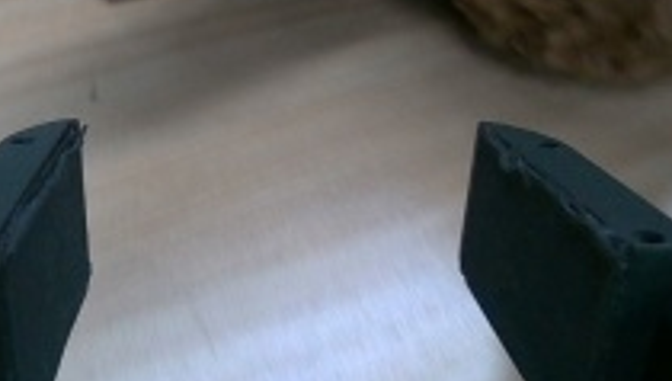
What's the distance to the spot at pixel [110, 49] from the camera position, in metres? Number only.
0.199
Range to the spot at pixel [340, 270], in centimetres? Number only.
17.0
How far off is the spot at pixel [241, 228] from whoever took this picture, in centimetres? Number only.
17.2
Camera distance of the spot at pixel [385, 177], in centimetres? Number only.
18.6
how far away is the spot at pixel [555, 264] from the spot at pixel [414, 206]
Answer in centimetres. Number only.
9.4
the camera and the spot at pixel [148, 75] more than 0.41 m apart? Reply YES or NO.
NO.
